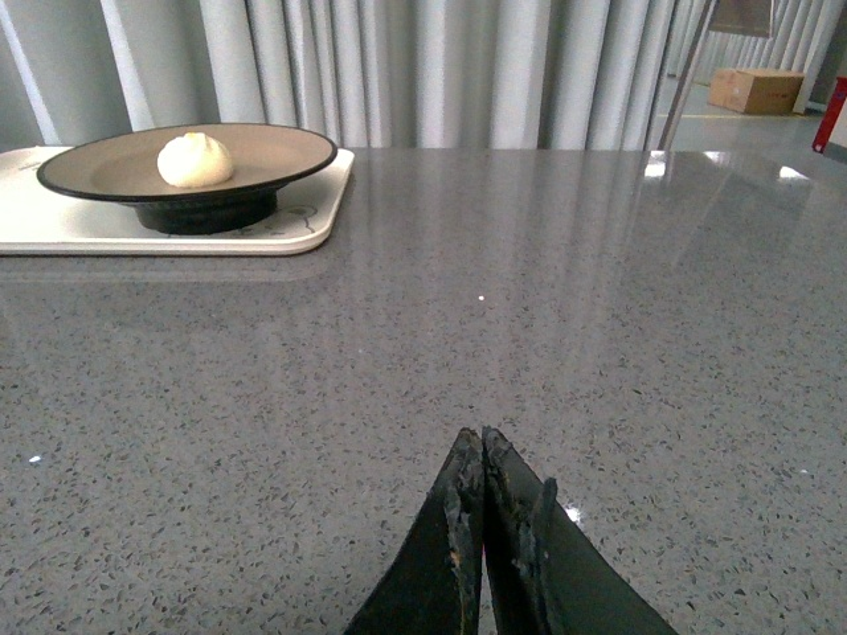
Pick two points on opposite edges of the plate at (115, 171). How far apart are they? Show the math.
Physical size ≈ 18.2 cm
Edge pixels: (47, 187), (311, 173)
Size in pixels = √((311 - 47)² + (187 - 173)²) = 264 px
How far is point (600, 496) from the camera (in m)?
0.203
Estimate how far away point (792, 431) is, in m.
0.234
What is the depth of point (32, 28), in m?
0.587
